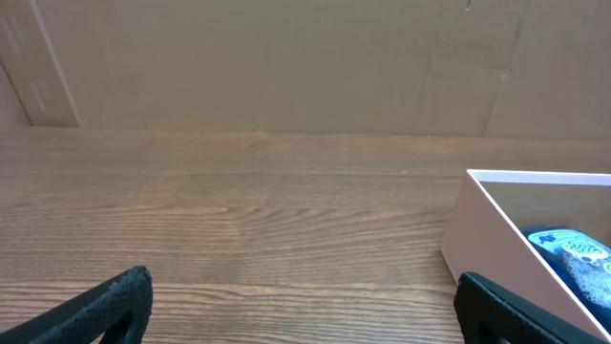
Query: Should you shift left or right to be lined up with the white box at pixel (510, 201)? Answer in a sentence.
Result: Relative to the gripper, the white box at pixel (510, 201) is on the right.
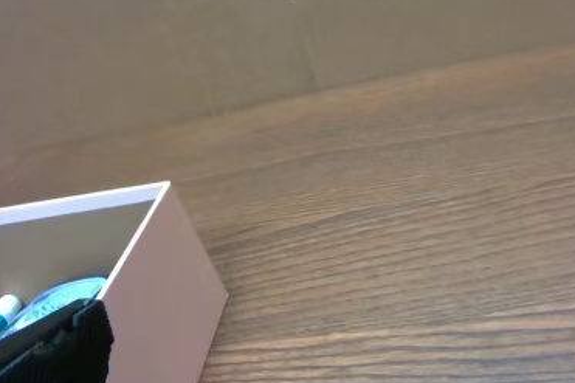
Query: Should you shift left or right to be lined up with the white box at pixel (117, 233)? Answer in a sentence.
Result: Relative to the gripper, the white box at pixel (117, 233) is on the left.
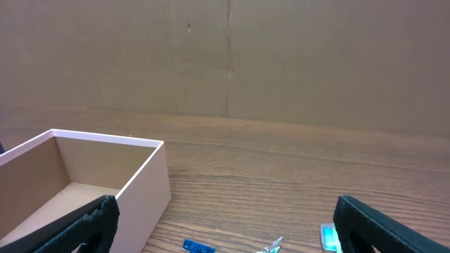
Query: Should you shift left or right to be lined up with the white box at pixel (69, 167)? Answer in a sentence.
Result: Relative to the gripper, the white box at pixel (69, 167) is on the left.
